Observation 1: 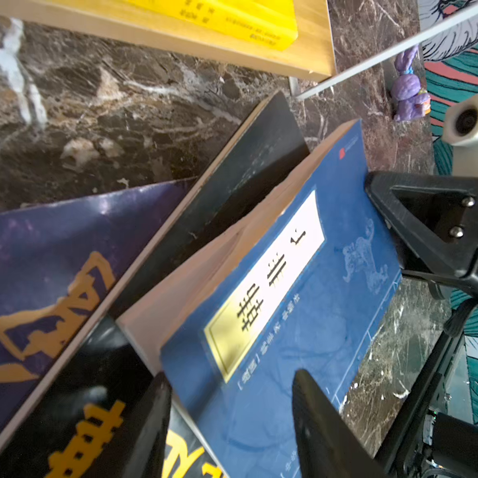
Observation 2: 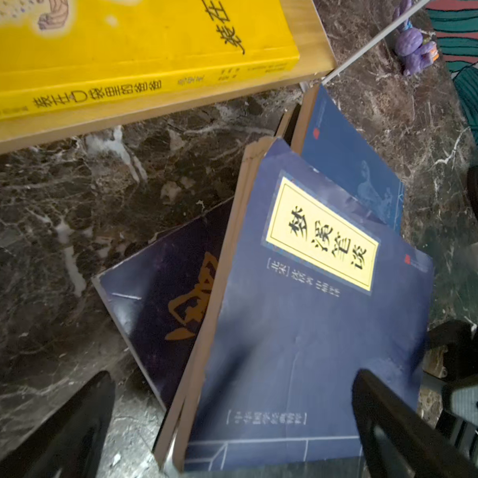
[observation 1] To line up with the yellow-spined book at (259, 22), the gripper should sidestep right.
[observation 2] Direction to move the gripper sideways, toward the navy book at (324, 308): right.
